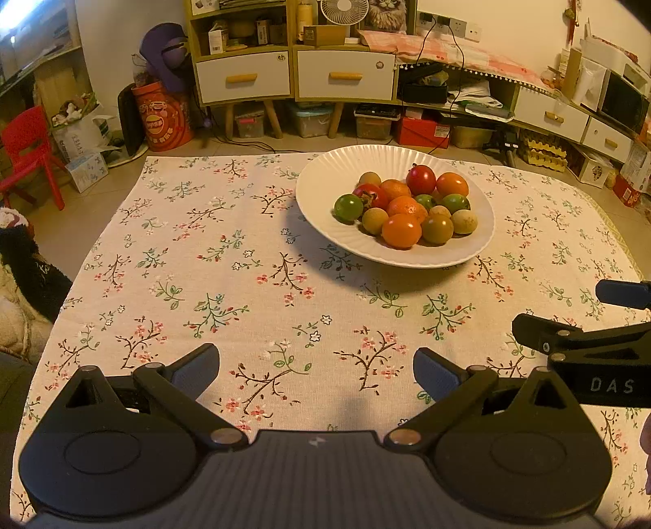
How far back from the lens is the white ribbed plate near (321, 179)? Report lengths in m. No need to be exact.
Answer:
0.32 meters
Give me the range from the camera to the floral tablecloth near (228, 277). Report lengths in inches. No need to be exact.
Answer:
11 inches
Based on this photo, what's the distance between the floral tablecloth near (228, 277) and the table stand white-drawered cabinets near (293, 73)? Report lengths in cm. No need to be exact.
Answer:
102 centimeters
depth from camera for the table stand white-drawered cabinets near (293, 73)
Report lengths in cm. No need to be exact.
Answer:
94 centimeters
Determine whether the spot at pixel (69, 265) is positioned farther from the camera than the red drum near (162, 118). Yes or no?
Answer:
No
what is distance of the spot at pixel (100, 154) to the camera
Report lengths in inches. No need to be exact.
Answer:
41 inches
